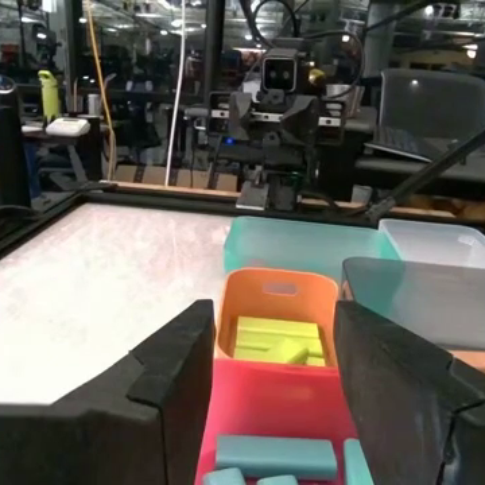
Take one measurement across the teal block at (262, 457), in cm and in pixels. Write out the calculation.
Real size ≈ 7.5 cm
Endpoints: (216, 455), (335, 461)
Size in the image = √((335 - 216)² + (461 - 455)²) = 119 px
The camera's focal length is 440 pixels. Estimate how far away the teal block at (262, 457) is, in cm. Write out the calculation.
Distance from the camera = focal length × real size / size in the image = 440 × 7.5 / 119 = 27.7 cm
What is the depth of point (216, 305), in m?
0.48
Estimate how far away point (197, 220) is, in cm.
73.4
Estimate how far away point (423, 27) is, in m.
3.26
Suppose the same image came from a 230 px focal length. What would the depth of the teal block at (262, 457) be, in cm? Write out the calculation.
Distance from the camera = focal length × real size / size in the image = 230 × 7.5 / 119 = 14.5 cm
